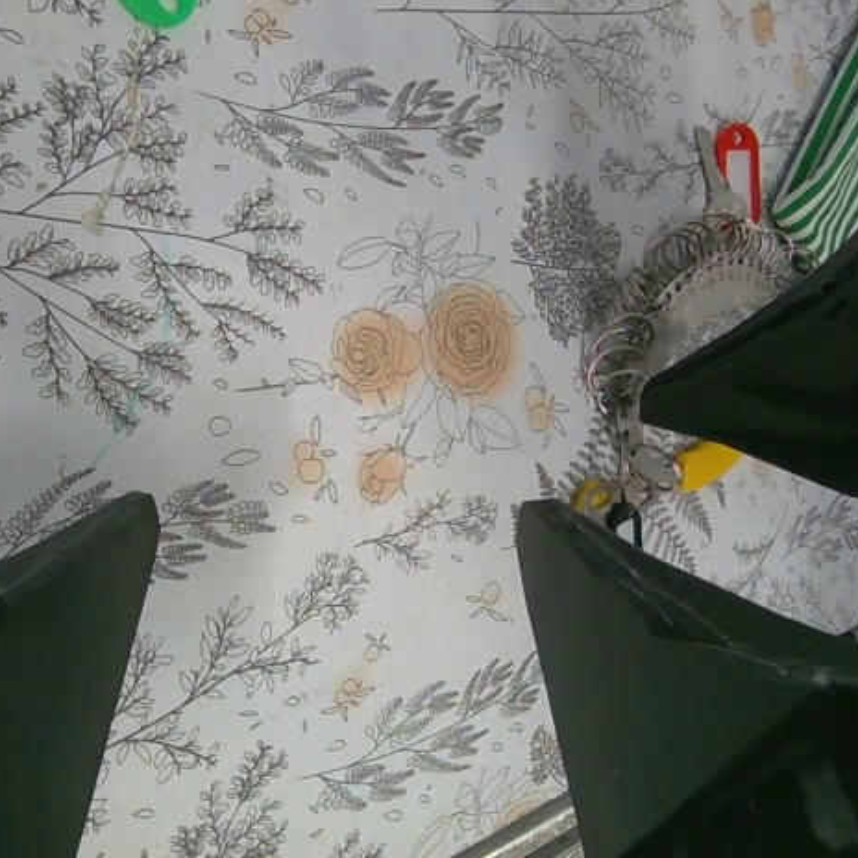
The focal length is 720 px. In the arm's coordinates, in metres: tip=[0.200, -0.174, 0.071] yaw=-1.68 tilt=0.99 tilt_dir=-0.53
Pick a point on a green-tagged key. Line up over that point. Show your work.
Green-tagged key: pixel (165, 2)
Going straight down, the gripper lands at: (218, 487)
Offset right in the image: about -0.016 m
Offset up in the image: about 0.130 m
Image right, in the arm's axes = (cos(yaw), sin(yaw)) = (cos(-1.68), sin(-1.68)) = (-0.109, -0.994)
Image up, in the arm's axes = (-sin(yaw), cos(yaw)) = (0.994, -0.109)
Move = offset right * image right + offset up * image up = -0.016 * (-0.109, -0.994) + 0.130 * (0.994, -0.109) = (0.131, 0.002) m
Goal = tip + move = (0.200, -0.174) + (0.131, 0.002) = (0.331, -0.172) m
Distance to move = sqrt(0.131^2 + 0.002^2) = 0.131 m
Lined up before the move (within 0.02 m)? 0.131 >= 0.02, so no
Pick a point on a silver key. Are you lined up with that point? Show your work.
Silver key: pixel (727, 202)
Going straight down, the gripper lands at: (218, 487)
Offset right in the image: about 0.242 m
Offset up in the image: about 0.118 m
Image right, in the arm's axes = (cos(yaw), sin(yaw)) = (cos(-1.68), sin(-1.68)) = (-0.109, -0.994)
Image up, in the arm's axes = (-sin(yaw), cos(yaw)) = (0.994, -0.109)
Move = offset right * image right + offset up * image up = 0.242 * (-0.109, -0.994) + 0.118 * (0.994, -0.109) = (0.091, -0.253) m
Goal = tip + move = (0.200, -0.174) + (0.091, -0.253) = (0.291, -0.427) m
Distance to move = sqrt(0.091^2 + (-0.253)^2) = 0.269 m
Lined up (within 0.02 m)? 0.269 >= 0.02, so no
